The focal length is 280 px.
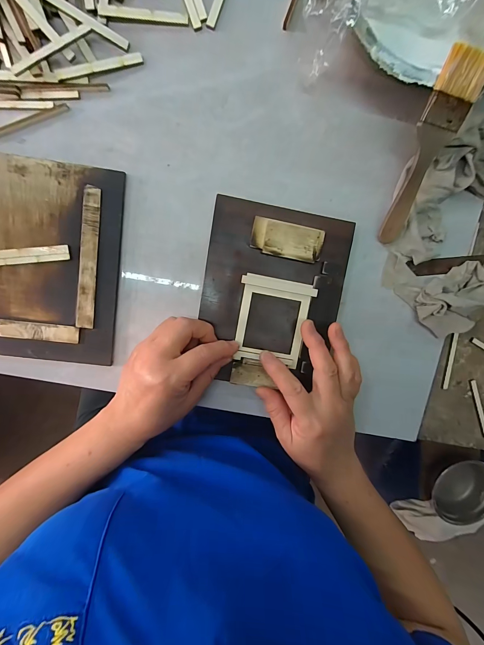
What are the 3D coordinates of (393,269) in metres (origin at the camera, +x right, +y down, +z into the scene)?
(0.166, -0.057, 0.310)

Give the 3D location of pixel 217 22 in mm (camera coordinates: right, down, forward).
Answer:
(-23, -285, 283)

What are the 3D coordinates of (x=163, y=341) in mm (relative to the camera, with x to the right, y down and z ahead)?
(-69, 18, 255)

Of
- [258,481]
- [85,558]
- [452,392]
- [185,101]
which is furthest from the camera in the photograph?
[452,392]

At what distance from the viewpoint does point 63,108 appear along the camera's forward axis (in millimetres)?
285

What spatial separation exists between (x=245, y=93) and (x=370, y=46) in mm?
113

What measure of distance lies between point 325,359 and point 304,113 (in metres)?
0.248

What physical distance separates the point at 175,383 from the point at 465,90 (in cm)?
34.0

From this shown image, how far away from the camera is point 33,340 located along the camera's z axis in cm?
29.8

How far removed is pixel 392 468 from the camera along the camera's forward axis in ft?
2.646

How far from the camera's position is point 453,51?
223 millimetres

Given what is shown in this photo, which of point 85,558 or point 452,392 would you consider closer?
point 85,558

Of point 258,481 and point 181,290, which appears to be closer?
point 258,481

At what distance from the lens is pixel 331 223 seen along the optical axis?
305 millimetres

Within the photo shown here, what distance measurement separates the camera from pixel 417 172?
10.58 inches

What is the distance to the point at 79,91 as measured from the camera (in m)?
0.283

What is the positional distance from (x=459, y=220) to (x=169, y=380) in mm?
354

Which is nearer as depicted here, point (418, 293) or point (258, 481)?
point (258, 481)

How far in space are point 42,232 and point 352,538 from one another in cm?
45.6

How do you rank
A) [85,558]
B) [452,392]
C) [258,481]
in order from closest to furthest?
[85,558] < [258,481] < [452,392]

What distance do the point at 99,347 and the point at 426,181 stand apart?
0.381 metres

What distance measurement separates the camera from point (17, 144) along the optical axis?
11.29 inches

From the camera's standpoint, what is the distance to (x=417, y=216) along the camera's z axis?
12.14 inches
